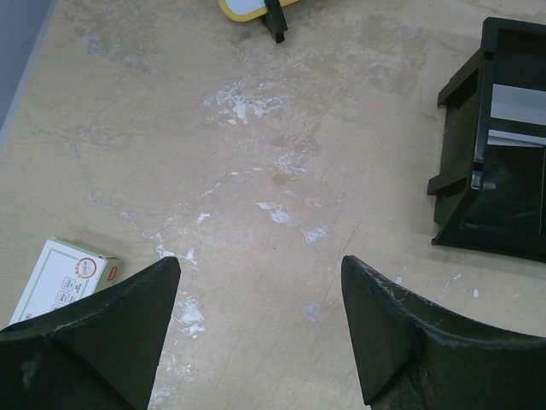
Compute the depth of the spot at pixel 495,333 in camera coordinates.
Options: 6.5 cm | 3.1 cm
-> 6.5 cm
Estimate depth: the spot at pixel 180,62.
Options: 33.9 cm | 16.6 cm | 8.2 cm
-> 33.9 cm
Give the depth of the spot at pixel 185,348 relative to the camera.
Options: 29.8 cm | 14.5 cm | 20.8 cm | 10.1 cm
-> 29.8 cm
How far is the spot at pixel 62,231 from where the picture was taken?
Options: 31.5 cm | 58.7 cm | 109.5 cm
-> 31.5 cm
